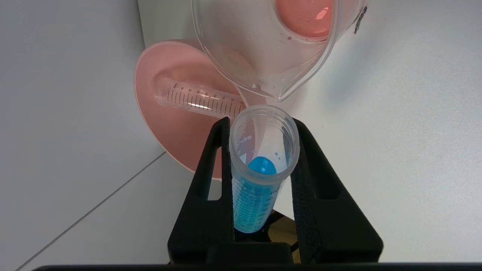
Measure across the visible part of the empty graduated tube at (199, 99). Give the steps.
Physical span ≈ 2.9 cm
Edge pixels: (197, 112), (203, 86)
Apparent span = √((203 − 197)² + (112 − 86)²) = 27 px
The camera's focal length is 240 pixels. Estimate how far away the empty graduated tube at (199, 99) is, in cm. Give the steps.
Depth = focal length × physical span ÷ apparent span = 240 × 2.9 ÷ 27 = 25.8 cm
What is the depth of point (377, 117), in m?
0.22
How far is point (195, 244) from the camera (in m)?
0.07
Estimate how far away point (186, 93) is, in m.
0.26
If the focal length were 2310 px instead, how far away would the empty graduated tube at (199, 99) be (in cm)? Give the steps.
Depth = focal length × physical span ÷ apparent span = 2310 × 2.9 ÷ 27 = 248.1 cm
